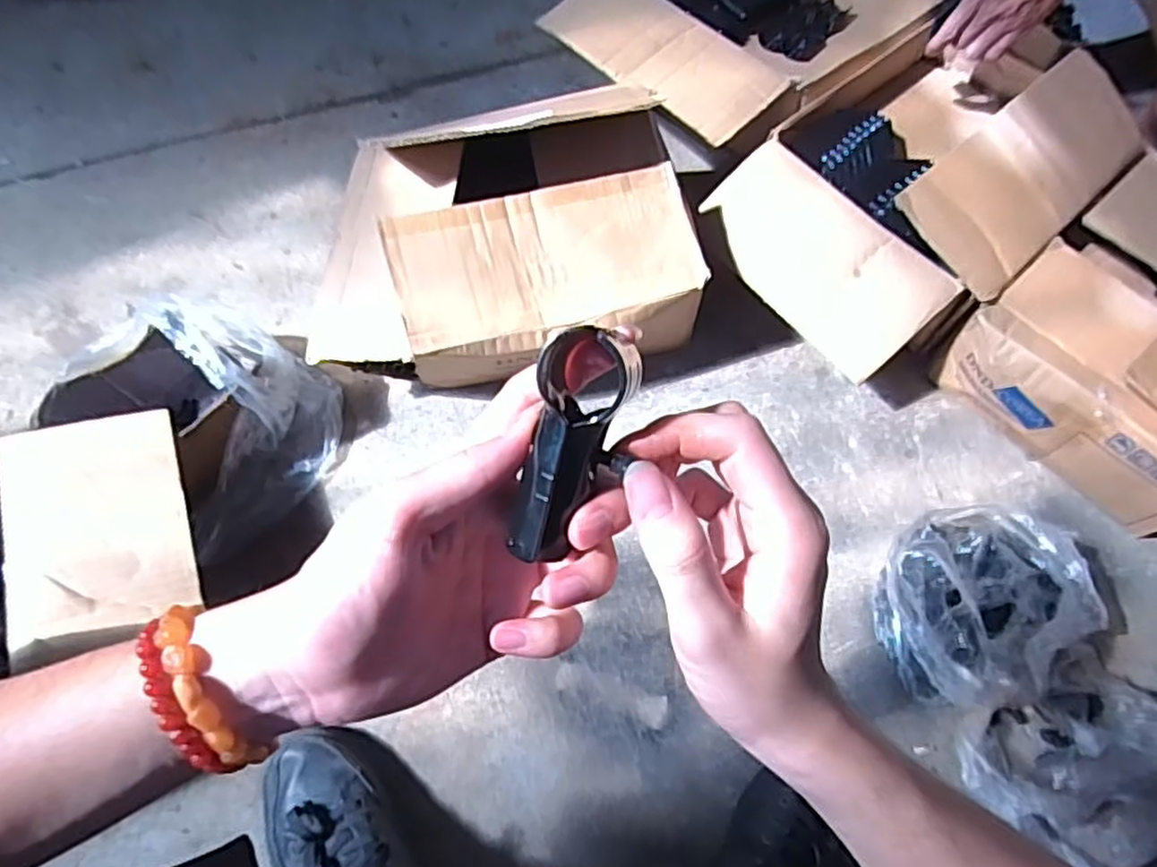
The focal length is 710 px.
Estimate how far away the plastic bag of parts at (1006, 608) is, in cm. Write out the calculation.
Edges: (873, 606), (1110, 606)
Actual size ≈ 21.7 cm
Size in the image = 1110 − 873 = 237 px
Distance from the camera = focal length × actual size / size in the image = 710 × 21.7 / 237 = 65.0 cm
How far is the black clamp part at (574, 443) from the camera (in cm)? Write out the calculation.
Edges: (602, 326), (526, 562)
Actual size ≈ 8.5 cm
Size in the image = √((602 − 526)² + (562 − 326)²) = 248 px
Distance from the camera = focal length × actual size / size in the image = 710 × 8.5 / 248 = 24.3 cm
